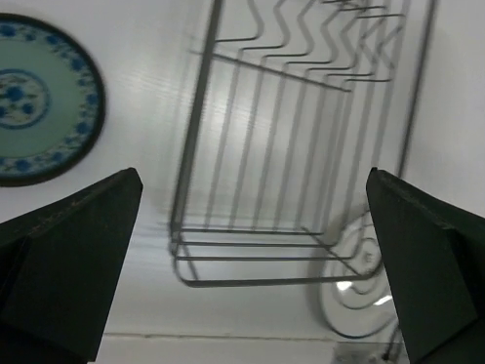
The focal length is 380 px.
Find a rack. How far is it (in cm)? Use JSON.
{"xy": [305, 44], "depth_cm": 48.2}
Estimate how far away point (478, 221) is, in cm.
9.0
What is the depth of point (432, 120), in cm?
61.4
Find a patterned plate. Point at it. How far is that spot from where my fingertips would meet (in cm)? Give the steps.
Where the fingertips would meet: pixel (251, 177), depth ≈ 14.9 cm
Patterned plate: pixel (29, 93), depth ≈ 34.6 cm
Ahead = object depth - fingertip depth = 34.6 - 14.9 = 19.7 cm
Right of the fingertips ≈ -21.2 cm
Down from the fingertips ≈ -5.2 cm
Straight-line distance = sqrt(ahead^2 + right^2 + down^2) = sqrt(19.7^2 + (-21.2)^2 + (-5.2)^2) = 29.4 cm
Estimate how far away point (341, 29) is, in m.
0.507
